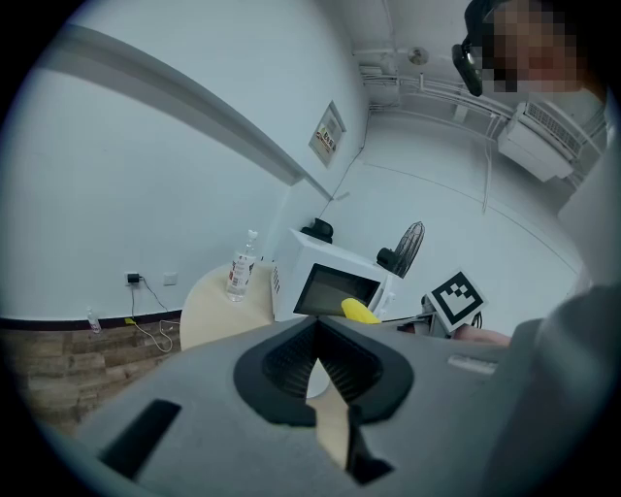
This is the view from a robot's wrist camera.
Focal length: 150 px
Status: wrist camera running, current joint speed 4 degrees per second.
Operator: At what distance from the camera does point (x=271, y=175) appear? (Unit: millimeters) Roughly is fine.
Robot: 1151mm
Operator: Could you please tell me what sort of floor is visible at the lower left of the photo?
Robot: It is a brown floor with a wood-plank look.
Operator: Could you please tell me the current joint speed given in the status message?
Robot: 4 degrees per second
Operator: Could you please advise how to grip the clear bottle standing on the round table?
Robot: Gently around its middle, keeping it upright.
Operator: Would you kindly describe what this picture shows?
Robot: It is a fisheye view of a pale-walled room with a microwave, a round table holding a clear bottle, a black-and-white square marker, and a person with a blurred face at the upper right, seen past a grey device with black parts.
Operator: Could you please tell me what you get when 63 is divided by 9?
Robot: Dividing 63 by 9 gives 7.
